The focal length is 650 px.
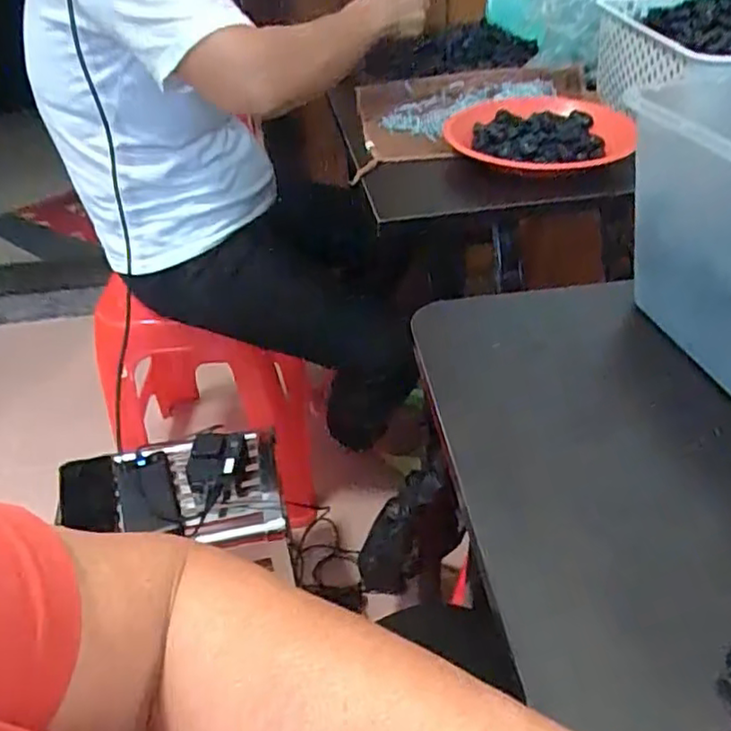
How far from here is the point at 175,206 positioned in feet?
3.03

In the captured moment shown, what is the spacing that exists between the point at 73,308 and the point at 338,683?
72.70 inches

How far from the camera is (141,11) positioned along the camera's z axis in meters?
0.68

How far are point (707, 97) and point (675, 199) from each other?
21.8 centimetres

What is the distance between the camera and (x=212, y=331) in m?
1.00

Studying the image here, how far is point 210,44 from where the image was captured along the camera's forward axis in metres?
0.66

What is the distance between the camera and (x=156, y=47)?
2.297 ft

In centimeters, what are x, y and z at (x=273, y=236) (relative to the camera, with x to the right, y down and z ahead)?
(-14.5, -20.4, 102.2)

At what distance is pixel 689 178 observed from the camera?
0.37 metres

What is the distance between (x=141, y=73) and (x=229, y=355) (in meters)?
0.82

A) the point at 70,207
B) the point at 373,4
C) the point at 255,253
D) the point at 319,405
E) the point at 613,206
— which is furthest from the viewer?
the point at 70,207

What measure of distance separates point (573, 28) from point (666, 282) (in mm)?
580

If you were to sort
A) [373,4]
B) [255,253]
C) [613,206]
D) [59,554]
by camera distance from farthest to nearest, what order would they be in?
[255,253] > [373,4] > [613,206] > [59,554]

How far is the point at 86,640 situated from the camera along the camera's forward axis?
9.75 inches

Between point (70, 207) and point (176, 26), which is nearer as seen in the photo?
point (176, 26)

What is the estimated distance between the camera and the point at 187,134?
87.3cm

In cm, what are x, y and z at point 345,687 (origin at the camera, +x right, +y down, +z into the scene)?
(-0.7, 11.8, 23.7)

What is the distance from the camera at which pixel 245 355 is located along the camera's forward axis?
1472 millimetres

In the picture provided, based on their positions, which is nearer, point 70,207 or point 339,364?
point 339,364

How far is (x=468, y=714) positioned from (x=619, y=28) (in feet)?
2.50

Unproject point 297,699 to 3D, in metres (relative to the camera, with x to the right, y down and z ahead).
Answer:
(-0.025, 0.122, 0.237)

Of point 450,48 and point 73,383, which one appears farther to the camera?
point 73,383

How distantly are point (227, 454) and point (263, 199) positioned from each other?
39.8 cm
